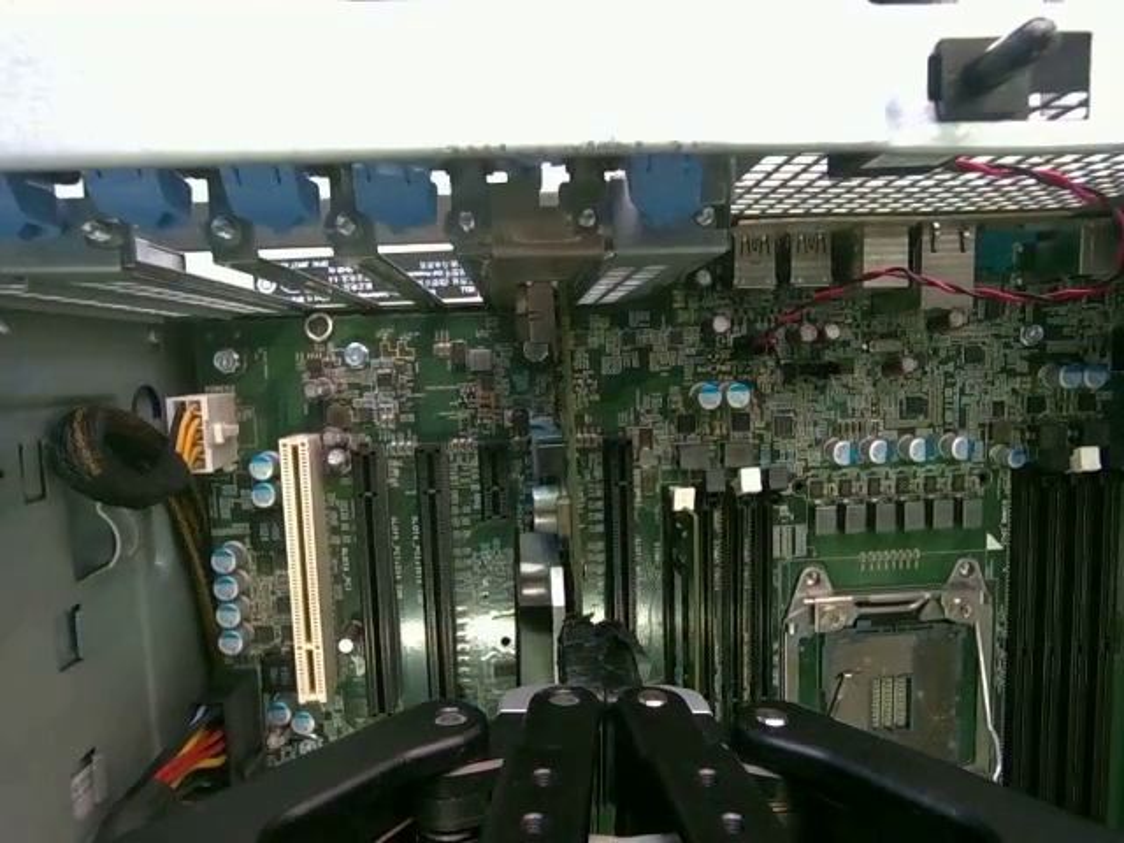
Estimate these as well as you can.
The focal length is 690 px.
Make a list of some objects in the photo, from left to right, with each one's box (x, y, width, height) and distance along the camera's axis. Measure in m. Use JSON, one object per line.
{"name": "black cable bundle", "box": [47, 406, 144, 103], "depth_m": 0.167}
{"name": "blue plastic clip", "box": [84, 169, 107, 61], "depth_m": 0.103}
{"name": "white power connector", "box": [165, 392, 74, 82], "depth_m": 0.211}
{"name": "green motherboard", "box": [193, 260, 926, 530], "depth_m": 0.234}
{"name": "blue plastic clip", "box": [220, 165, 100, 67], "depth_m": 0.104}
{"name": "white PCI slot", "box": [277, 434, 60, 268], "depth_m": 0.215}
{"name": "silver capacitor", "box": [325, 448, 26, 28], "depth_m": 0.217}
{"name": "black PCIe slot", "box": [351, 448, 51, 265], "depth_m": 0.231}
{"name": "blue plastic clip", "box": [351, 163, 86, 69], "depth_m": 0.106}
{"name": "black PCIe slot", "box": [414, 444, 44, 253], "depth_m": 0.227}
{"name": "black PCIe slot", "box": [478, 441, 33, 81], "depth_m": 0.229}
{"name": "black PCIe slot", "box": [602, 437, 34, 192], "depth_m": 0.229}
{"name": "blue plastic clip", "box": [625, 155, 79, 73], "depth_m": 0.107}
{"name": "black memory slot", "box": [718, 490, 37, 227], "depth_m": 0.239}
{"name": "silver capacitor", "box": [824, 437, 31, 30], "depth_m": 0.230}
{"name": "silver capacitor", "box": [859, 436, 31, 29], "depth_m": 0.230}
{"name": "silver capacitor", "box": [897, 436, 32, 28], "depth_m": 0.231}
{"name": "silver capacitor", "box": [938, 432, 35, 30], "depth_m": 0.231}
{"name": "black PCIe slot", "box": [1005, 471, 115, 349], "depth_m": 0.241}

